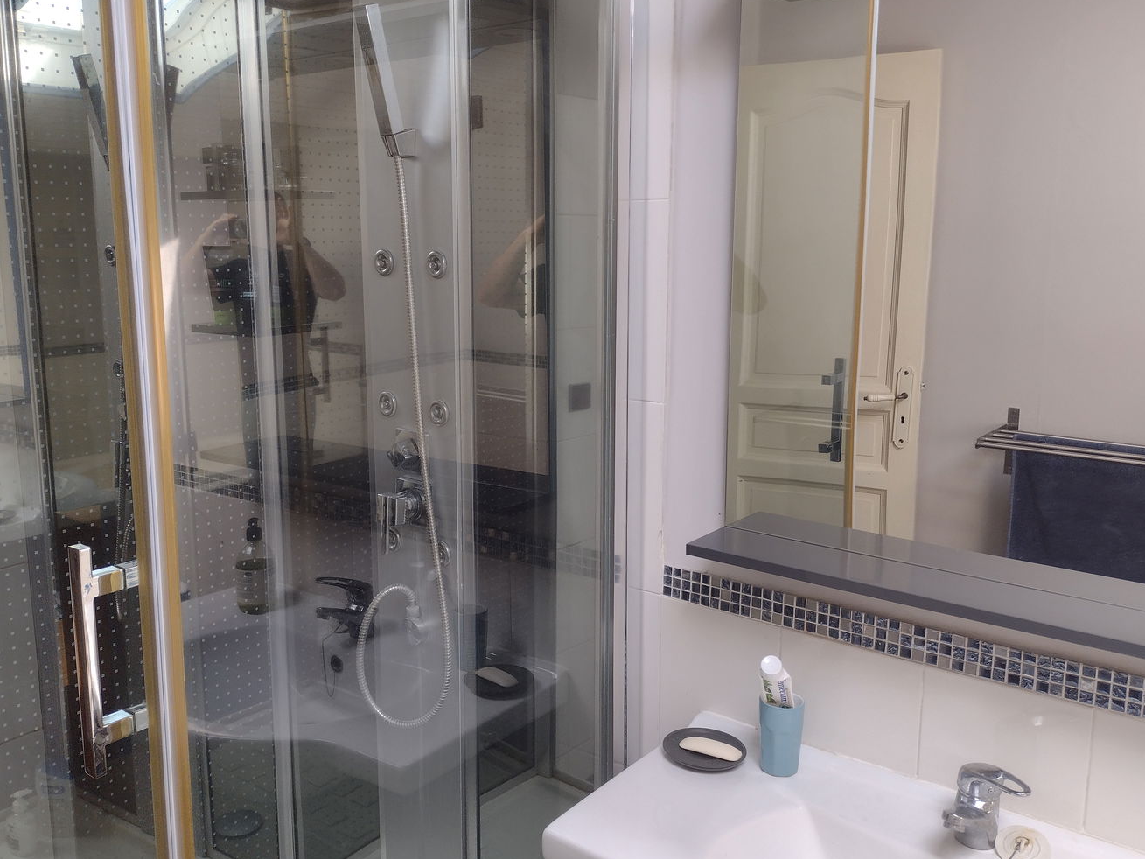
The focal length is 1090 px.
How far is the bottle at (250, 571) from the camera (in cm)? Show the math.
Opposite edges: (251, 516), (254, 615)
True size ≈ 18.5 cm
Size in the image = sqrt((254 - 251)^2 + (615 - 516)^2) = 99 px
Depth = focal length * true size / size in the image = 1090 * 18.5 / 99 = 203.7 cm
